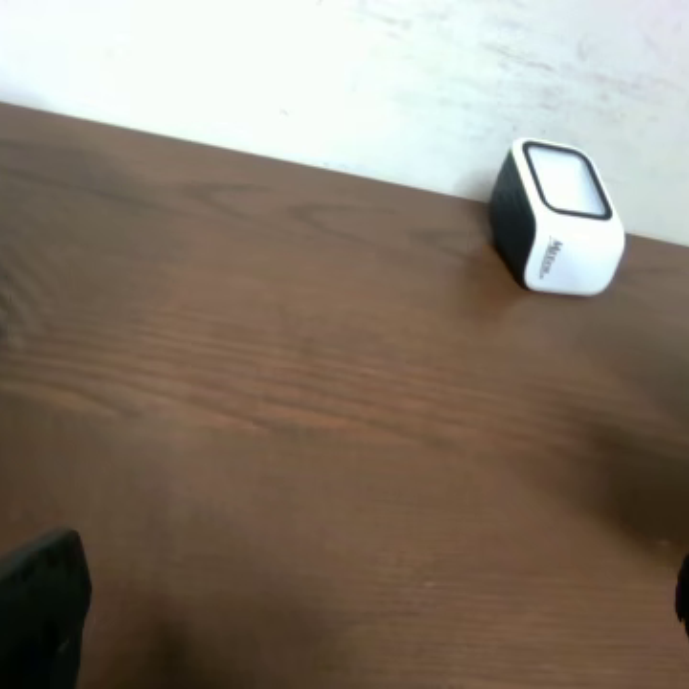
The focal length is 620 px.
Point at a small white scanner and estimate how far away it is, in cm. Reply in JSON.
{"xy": [559, 236], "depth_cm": 48.4}
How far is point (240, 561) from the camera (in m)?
0.260
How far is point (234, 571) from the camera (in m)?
0.256
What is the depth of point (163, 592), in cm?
24.1
